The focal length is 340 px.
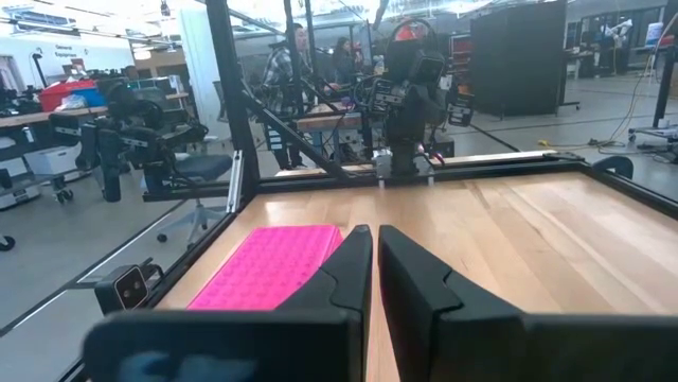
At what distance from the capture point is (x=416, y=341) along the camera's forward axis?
0.227 ft

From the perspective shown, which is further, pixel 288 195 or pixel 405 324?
pixel 288 195

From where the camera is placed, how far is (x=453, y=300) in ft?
0.204

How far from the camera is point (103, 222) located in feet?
10.641

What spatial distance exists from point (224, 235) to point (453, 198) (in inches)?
17.05

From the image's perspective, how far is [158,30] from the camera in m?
4.614

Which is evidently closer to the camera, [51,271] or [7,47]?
[51,271]

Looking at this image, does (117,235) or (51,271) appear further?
(117,235)

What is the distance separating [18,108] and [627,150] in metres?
5.914

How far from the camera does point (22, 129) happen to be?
3.338 m

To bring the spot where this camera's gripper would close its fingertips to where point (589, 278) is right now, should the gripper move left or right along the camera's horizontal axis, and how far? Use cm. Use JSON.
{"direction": "right", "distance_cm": 28.3}

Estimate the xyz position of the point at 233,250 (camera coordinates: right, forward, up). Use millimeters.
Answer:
(-168, 549, -99)

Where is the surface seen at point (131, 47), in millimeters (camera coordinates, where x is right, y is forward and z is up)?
(-2923, 4772, 2018)

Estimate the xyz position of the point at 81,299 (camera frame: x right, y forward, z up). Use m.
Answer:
(-1.545, 2.019, -0.662)

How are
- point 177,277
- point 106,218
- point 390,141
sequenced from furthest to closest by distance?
point 106,218 → point 390,141 → point 177,277

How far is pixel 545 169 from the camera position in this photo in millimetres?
711

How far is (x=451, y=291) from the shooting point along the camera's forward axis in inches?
2.60

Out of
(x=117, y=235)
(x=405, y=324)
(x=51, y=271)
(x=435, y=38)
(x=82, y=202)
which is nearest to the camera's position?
(x=405, y=324)

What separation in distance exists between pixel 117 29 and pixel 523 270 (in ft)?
18.671

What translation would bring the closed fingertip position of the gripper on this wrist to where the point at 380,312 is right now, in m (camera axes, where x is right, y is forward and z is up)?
(0.036, 0.261, -0.115)

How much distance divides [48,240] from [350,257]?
3.899m

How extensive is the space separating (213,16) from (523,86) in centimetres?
479.3

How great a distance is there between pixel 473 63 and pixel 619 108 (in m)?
1.907

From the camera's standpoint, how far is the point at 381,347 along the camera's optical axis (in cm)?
32.3

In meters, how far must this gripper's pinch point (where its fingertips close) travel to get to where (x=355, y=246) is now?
0.021

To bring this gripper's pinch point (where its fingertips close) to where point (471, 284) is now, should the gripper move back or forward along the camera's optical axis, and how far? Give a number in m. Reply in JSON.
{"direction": "back", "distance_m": 0.040}

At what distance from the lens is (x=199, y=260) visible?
53.6 centimetres
